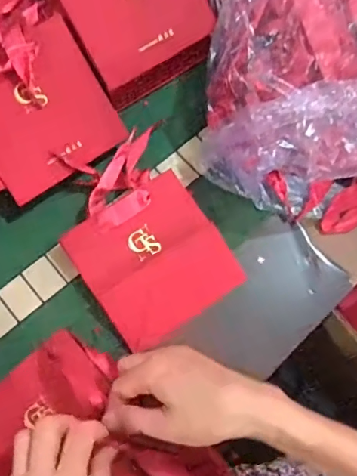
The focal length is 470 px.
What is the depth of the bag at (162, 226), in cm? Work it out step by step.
Endpoints: (58, 155), (173, 332)
Physical size ≈ 21.7 cm
Apparent size = √((173 - 58)² + (332 - 155)²) = 211 px
Distance = focal length · physical size / apparent size = 470 · 21.7 / 211 = 48.3 cm
